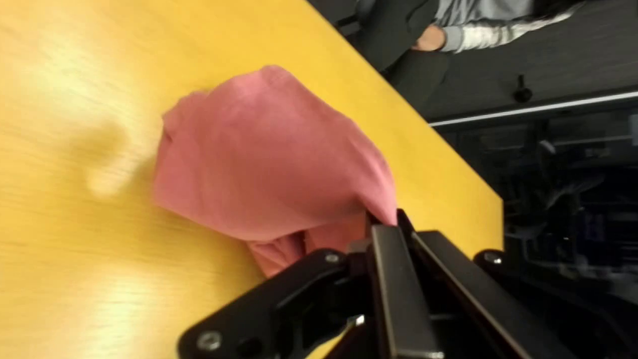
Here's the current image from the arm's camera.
deeper of point 369,133 and point 145,330:
point 369,133
point 573,199 depth estimate:
264.4 cm
distance between point 325,34 and point 292,16:
5.9 cm
